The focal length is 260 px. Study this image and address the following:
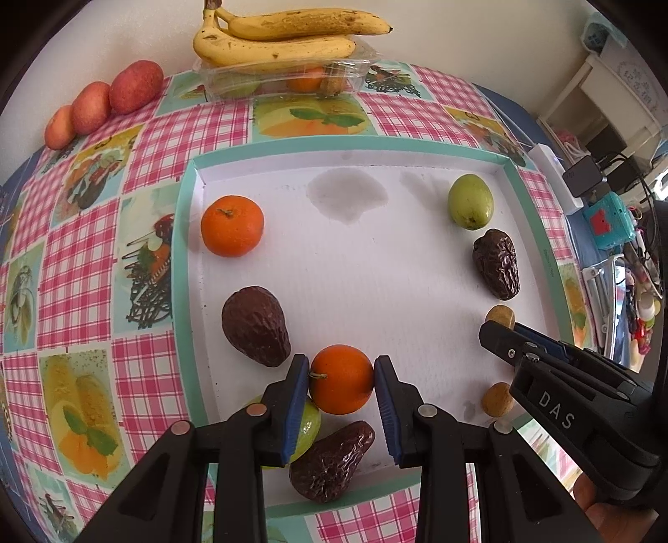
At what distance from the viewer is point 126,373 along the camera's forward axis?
0.416 feet

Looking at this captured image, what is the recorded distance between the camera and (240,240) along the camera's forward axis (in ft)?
0.441

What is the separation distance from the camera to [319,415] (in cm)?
11.9

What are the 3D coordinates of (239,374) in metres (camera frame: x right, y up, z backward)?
(-0.058, -0.048, -0.139)

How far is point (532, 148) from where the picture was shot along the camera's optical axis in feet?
0.892

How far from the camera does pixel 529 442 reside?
0.517ft

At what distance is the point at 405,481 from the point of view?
0.390 feet

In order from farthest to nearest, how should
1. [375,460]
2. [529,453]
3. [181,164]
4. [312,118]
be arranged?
[312,118] > [181,164] > [375,460] > [529,453]

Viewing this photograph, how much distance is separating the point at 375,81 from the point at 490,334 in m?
0.328

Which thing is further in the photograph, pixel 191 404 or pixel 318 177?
pixel 318 177

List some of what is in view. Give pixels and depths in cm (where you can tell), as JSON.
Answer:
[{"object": "dark avocado", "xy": [256, 326], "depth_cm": 12.1}, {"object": "green fruit", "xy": [470, 201], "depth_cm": 16.1}, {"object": "clear plastic box", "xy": [287, 79]}, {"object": "orange", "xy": [341, 379], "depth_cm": 11.4}, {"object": "checked tablecloth", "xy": [83, 258]}, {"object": "white tray", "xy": [375, 258], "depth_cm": 17.0}]

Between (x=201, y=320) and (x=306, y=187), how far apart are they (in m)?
0.117

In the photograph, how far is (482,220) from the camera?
16.4 cm

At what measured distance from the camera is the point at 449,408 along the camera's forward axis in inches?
6.08

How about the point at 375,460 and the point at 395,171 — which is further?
the point at 395,171

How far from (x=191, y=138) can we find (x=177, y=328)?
0.179 m

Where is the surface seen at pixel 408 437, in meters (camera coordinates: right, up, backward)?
(0.022, -0.045, -0.070)

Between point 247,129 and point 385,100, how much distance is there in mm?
166
